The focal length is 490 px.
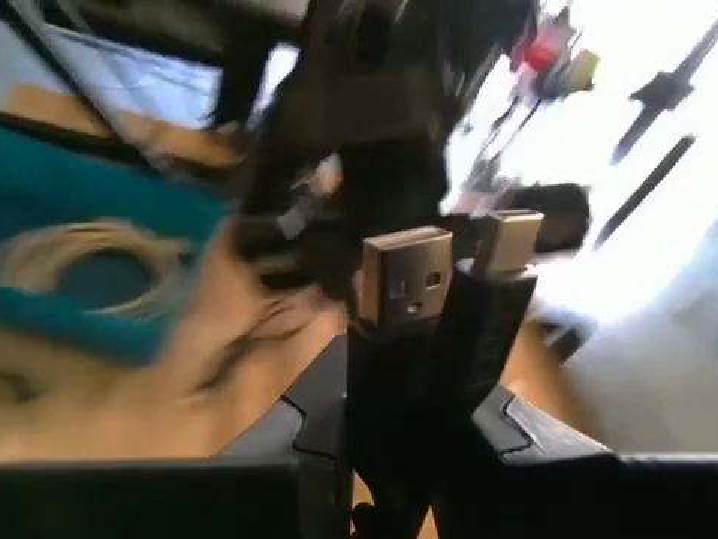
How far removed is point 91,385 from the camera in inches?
14.98

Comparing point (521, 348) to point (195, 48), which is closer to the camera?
point (521, 348)

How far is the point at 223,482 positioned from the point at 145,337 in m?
0.38

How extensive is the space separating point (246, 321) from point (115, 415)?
5.92 inches

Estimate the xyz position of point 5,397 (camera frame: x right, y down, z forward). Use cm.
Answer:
(-26.5, 9.6, 34.9)

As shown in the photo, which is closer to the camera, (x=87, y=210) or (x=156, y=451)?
(x=156, y=451)

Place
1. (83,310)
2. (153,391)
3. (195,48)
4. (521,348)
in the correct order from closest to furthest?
(83,310) < (153,391) < (521,348) < (195,48)

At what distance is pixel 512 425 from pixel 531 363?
0.56 meters

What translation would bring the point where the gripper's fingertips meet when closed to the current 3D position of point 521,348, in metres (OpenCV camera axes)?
(0.193, 0.078, 0.495)

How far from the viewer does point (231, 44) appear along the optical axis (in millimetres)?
832

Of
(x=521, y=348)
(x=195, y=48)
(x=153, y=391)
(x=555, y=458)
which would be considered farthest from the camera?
(x=195, y=48)

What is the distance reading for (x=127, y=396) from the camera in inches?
15.17

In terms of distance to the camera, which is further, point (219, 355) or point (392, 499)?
point (219, 355)

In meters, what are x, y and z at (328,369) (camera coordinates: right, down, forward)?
(-0.005, 0.017, 0.084)

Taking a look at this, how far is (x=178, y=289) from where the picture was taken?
17.94 inches

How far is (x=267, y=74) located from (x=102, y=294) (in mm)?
563

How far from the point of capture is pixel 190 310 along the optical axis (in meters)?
0.47

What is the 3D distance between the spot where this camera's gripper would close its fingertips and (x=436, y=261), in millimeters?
44

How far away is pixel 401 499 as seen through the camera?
8.2cm

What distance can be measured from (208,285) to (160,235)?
7.6 centimetres

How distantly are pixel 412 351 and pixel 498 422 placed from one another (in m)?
0.02

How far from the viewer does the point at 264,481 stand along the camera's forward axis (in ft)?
0.11

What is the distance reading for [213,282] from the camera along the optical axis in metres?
0.51

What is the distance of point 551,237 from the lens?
0.804ft

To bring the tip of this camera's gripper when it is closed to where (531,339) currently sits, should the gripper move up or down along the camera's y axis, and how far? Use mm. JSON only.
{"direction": "down", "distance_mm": 70}

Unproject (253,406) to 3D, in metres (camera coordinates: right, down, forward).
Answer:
(-0.093, 0.120, 0.420)

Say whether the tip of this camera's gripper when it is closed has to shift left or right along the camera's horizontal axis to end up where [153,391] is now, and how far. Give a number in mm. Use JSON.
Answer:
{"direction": "left", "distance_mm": 178}
